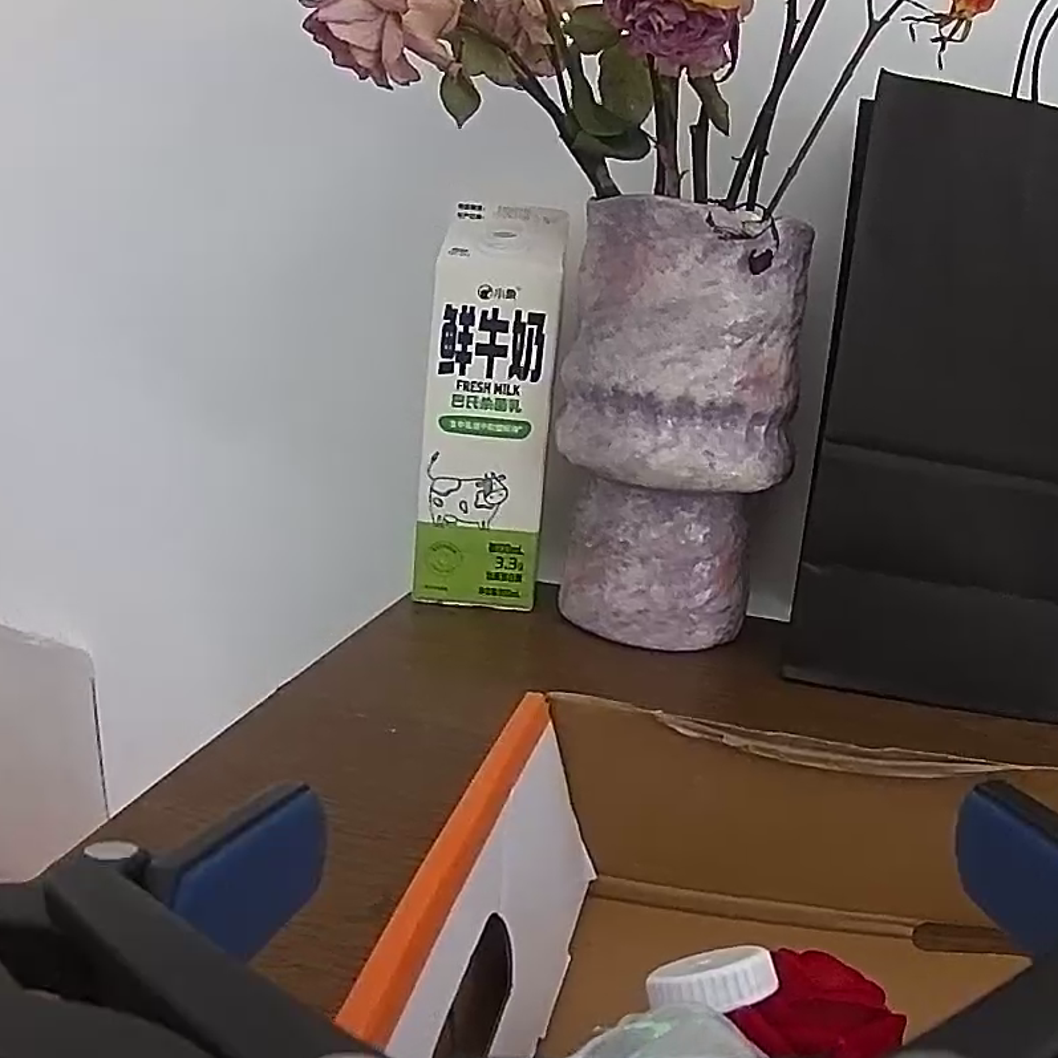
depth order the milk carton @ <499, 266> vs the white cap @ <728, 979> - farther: milk carton
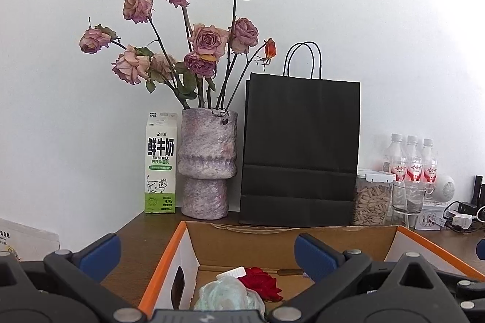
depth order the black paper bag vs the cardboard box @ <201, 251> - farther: black paper bag
